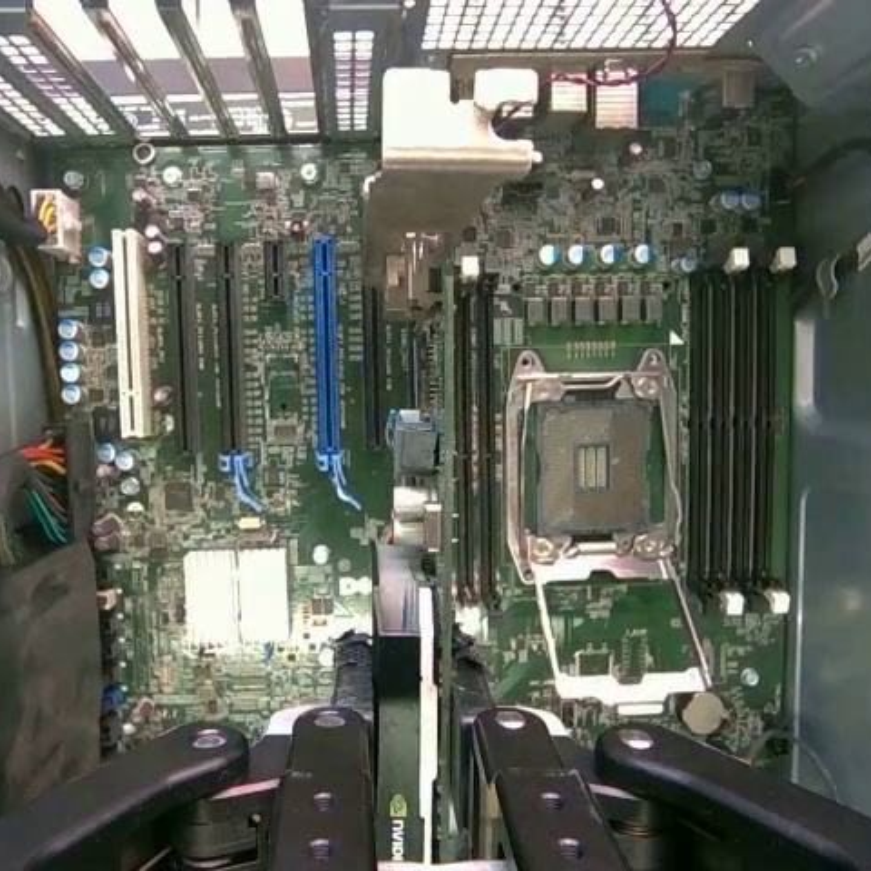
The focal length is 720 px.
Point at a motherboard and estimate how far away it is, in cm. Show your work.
Pixel: (253, 394)
Edges: (86, 419), (784, 419)
Apparent size = 784 - 86 = 698 px
Physical size ≈ 30.8 cm
Depth = focal length · physical size / apparent size = 720 · 30.8 / 698 = 31.8 cm
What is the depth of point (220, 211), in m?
0.305
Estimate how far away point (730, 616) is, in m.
0.324
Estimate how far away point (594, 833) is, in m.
0.076
